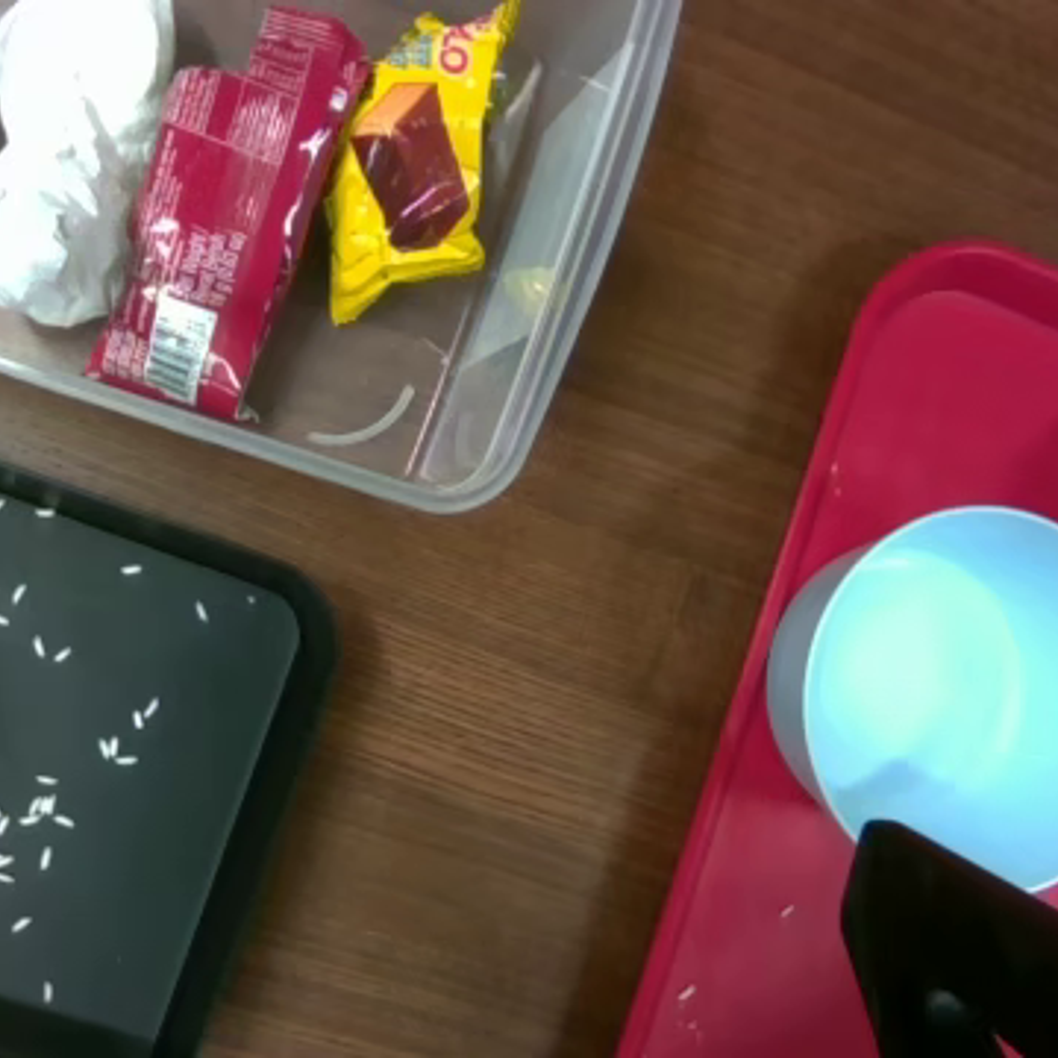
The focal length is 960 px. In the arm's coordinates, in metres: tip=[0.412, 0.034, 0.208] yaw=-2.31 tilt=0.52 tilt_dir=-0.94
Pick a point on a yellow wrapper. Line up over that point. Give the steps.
Yellow wrapper: at (407, 186)
Going straight down, the gripper lands at: (313, 673)
Gap right in the picture ≈ 0.024 m
Gap up in the picture ≈ 0.143 m
Picture right, in the arm's axes = (cos(yaw), sin(yaw)) = (cos(-2.31), sin(-2.31)) = (-0.674, -0.739)
Picture up, in the arm's axes = (-sin(yaw), cos(yaw)) = (0.739, -0.674)
Move = gap right * picture right + gap up * picture up = 0.024 * (-0.674, -0.739) + 0.143 * (0.739, -0.674) = (0.090, -0.114) m
Goal = tip + move = (0.412, 0.034) + (0.090, -0.114) = (0.502, -0.080) m
Distance to move = sqrt(0.090^2 + (-0.114)^2) = 0.145 m
Lined up before the move (within 0.02 m)? 0.145 >= 0.02, so no
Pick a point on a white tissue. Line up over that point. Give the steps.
White tissue: at (74, 60)
Going straight down, the gripper lands at: (313, 673)
Gap right in the picture ≈ -0.070 m
Gap up in the picture ≈ 0.172 m
Picture right, in the arm's axes = (cos(yaw), sin(yaw)) = (cos(-2.31), sin(-2.31)) = (-0.674, -0.739)
Picture up, in the arm's axes = (-sin(yaw), cos(yaw)) = (0.739, -0.674)
Move = gap right * picture right + gap up * picture up = -0.070 * (-0.674, -0.739) + 0.172 * (0.739, -0.674) = (0.174, -0.064) m
Goal = tip + move = (0.412, 0.034) + (0.174, -0.064) = (0.586, -0.030) m
Distance to move = sqrt(0.174^2 + (-0.064)^2) = 0.185 m
Lined up before the move (within 0.02 m)? 0.185 >= 0.02, so no
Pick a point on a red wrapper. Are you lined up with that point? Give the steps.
Red wrapper: at (251, 136)
Going straight down, the gripper lands at: (313, 673)
Gap right in the picture ≈ -0.021 m
Gap up in the picture ≈ 0.151 m
Picture right, in the arm's axes = (cos(yaw), sin(yaw)) = (cos(-2.31), sin(-2.31)) = (-0.674, -0.739)
Picture up, in the arm's axes = (-sin(yaw), cos(yaw)) = (0.739, -0.674)
Move = gap right * picture right + gap up * picture up = -0.021 * (-0.674, -0.739) + 0.151 * (0.739, -0.674) = (0.126, -0.086) m
Goal = tip + move = (0.412, 0.034) + (0.126, -0.086) = (0.538, -0.052) m
Distance to move = sqrt(0.126^2 + (-0.086)^2) = 0.153 m
Lined up (within 0.02 m)? 0.153 >= 0.02, so no
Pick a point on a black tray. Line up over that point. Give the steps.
Black tray: at (139, 900)
Going straight down, the gripper lands at: (313, 673)
Gap right in the picture ≈ -0.054 m
Gap up in the picture ≈ -0.072 m
Picture right, in the arm's axes = (cos(yaw), sin(yaw)) = (cos(-2.31), sin(-2.31)) = (-0.674, -0.739)
Picture up, in the arm's axes = (-sin(yaw), cos(yaw)) = (0.739, -0.674)
Move = gap right * picture right + gap up * picture up = -0.054 * (-0.674, -0.739) + (-0.072) * (0.739, -0.674) = (-0.017, 0.088) m
Goal = tip + move = (0.412, 0.034) + (-0.017, 0.088) = (0.395, 0.122) m
Distance to move = sqrt((-0.017)^2 + 0.088^2) = 0.090 m
Lined up before the move (within 0.02 m)? 0.090 >= 0.02, so no
